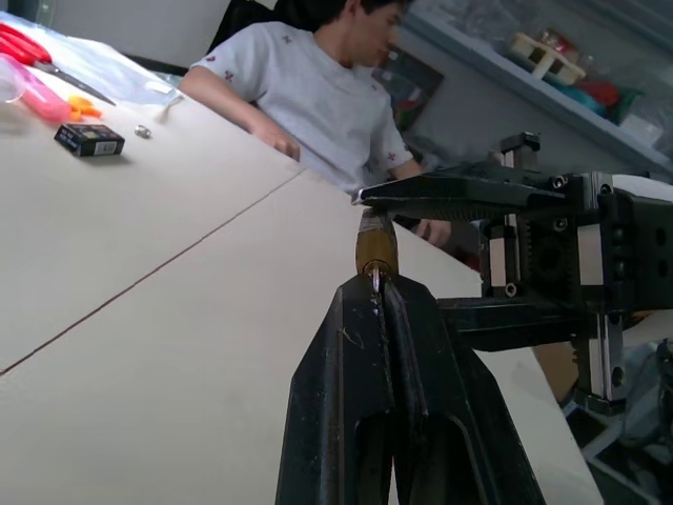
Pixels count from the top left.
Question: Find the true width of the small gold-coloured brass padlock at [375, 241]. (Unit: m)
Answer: The small gold-coloured brass padlock at [375, 241]: about 0.011 m.

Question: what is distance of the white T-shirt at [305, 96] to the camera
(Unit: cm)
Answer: I'd say 91.8 cm.

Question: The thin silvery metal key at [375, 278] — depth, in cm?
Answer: The camera is 9.8 cm from the thin silvery metal key at [375, 278].

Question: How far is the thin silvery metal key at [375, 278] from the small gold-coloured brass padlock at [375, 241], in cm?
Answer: My estimate is 1.4 cm.

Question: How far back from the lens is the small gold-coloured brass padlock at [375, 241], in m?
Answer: Roughly 0.108 m.

